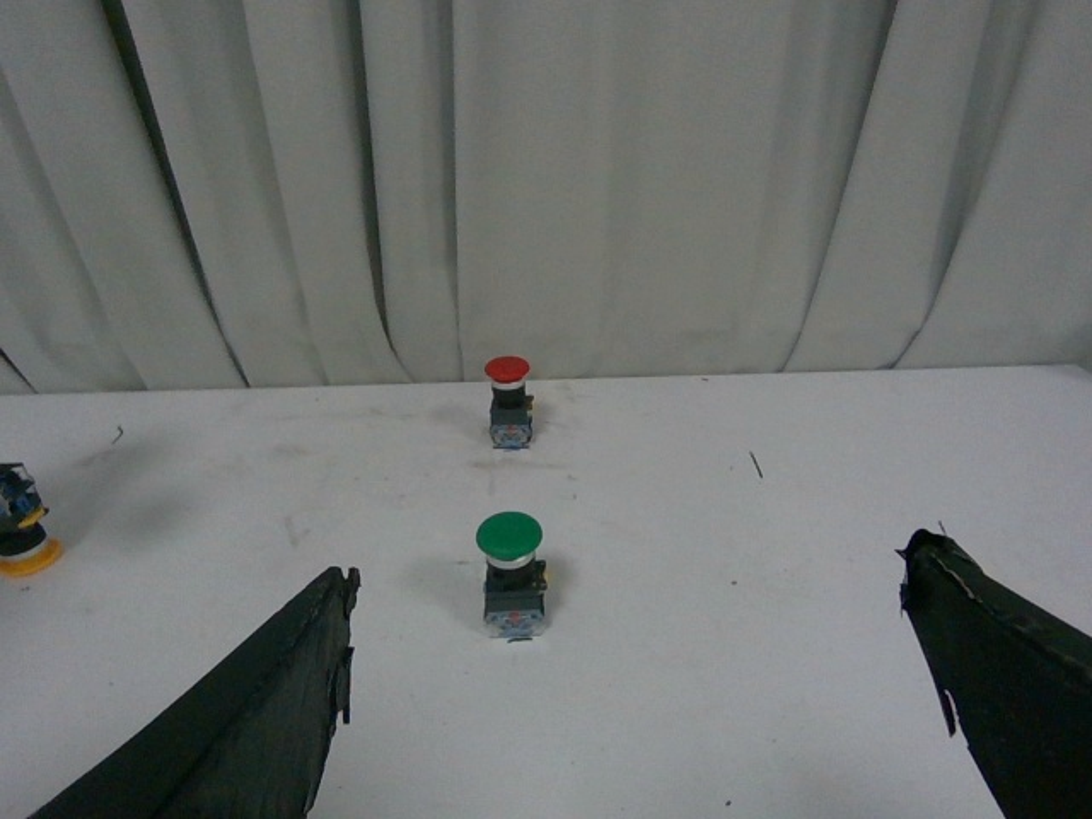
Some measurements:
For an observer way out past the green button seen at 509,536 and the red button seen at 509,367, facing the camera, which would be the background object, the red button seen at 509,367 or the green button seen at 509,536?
the green button
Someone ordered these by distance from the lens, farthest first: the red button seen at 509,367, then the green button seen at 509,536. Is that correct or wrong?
correct
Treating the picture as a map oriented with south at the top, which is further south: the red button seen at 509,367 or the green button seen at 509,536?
the red button
